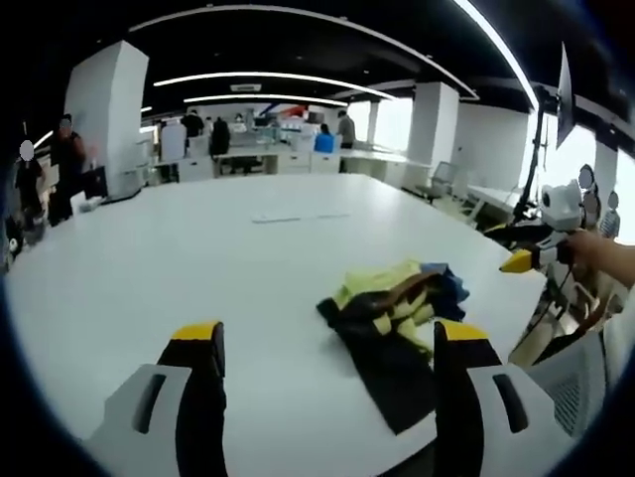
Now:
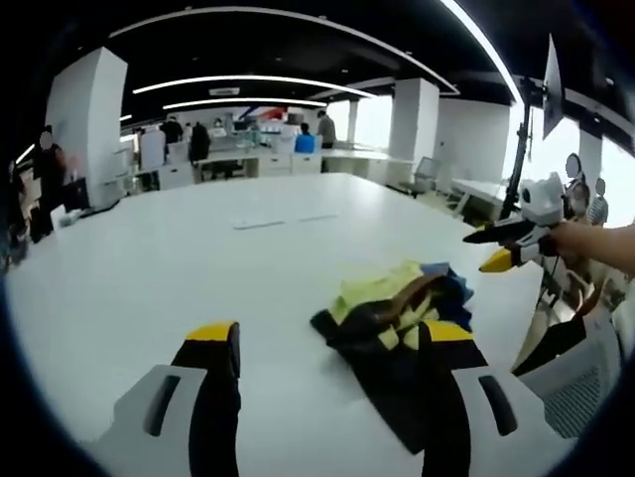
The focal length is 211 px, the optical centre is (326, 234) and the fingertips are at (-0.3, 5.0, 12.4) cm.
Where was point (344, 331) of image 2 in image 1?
[345, 317]
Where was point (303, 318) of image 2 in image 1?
[309, 304]
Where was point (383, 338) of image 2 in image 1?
[377, 323]
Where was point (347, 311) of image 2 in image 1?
[349, 299]
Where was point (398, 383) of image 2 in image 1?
[388, 366]
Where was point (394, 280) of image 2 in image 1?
[393, 275]
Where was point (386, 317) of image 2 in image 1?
[382, 305]
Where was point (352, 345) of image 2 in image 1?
[349, 327]
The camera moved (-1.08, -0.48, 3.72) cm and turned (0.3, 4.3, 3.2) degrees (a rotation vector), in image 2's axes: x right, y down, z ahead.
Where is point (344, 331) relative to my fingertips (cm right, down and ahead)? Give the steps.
Match in image 1: (345, 317)
Lens distortion: too large to triangulate
Depth: about 21.8 cm
Right of the camera: about 2.1 cm
Down from the camera: about 10.9 cm
From the fingertips = (right, down, depth) - fingertips = (2.1, 10.9, 21.8) - (-0.3, 5.0, 12.4) = (2.4, 5.9, 9.4) cm
If I closed now, would that point be between the fingertips? no
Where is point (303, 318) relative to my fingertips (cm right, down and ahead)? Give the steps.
Match in image 1: (309, 304)
Lens distortion: too large to triangulate
Depth: about 26.6 cm
Right of the camera: about -3.1 cm
Down from the camera: about 11.2 cm
From the fingertips = (right, down, depth) - fingertips = (-3.1, 11.2, 26.6) - (-0.3, 5.0, 12.4) = (-2.8, 6.2, 14.2) cm
If I closed now, would that point be between the fingertips? no
